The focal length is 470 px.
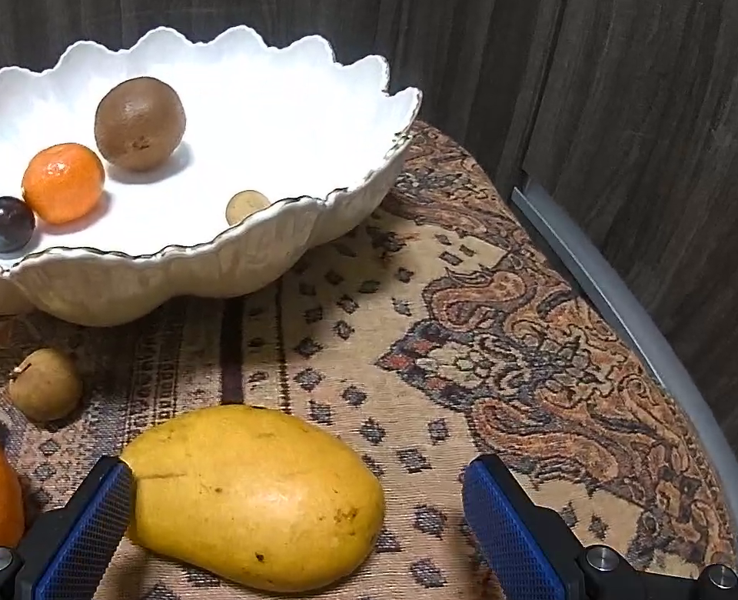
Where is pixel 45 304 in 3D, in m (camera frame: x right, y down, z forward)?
(-0.099, 0.000, 0.121)

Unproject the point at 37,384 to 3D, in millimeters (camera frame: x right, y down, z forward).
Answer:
(-107, 27, 125)

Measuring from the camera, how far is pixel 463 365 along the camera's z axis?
0.603ft

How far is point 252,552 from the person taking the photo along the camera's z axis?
95 mm

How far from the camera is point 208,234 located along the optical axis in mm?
216

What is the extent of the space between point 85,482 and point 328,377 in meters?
0.098

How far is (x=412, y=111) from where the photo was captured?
0.207 m

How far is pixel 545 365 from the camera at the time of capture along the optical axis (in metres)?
0.191

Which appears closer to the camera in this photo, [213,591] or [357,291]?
[213,591]

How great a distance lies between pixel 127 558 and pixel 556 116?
44.6 cm

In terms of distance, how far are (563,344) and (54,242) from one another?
9.70 inches

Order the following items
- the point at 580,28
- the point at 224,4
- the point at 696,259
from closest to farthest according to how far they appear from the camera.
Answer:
the point at 696,259, the point at 580,28, the point at 224,4

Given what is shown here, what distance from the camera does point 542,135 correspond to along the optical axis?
41.7 centimetres

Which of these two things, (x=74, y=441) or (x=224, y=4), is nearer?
(x=74, y=441)

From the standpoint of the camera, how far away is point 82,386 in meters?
0.149

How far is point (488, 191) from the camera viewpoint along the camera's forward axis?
0.985 feet

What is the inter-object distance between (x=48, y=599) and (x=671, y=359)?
0.365 meters

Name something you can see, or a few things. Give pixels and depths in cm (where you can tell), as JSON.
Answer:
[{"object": "small mandarin", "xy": [61, 181], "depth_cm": 18.7}, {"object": "small tan longan", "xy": [245, 205]}, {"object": "white scalloped bowl", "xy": [290, 108], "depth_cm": 28.7}, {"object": "yellow mango", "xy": [256, 495], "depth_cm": 10.1}, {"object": "dark plum", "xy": [8, 223], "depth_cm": 17.4}, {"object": "kiwi", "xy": [140, 123], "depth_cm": 22.1}]
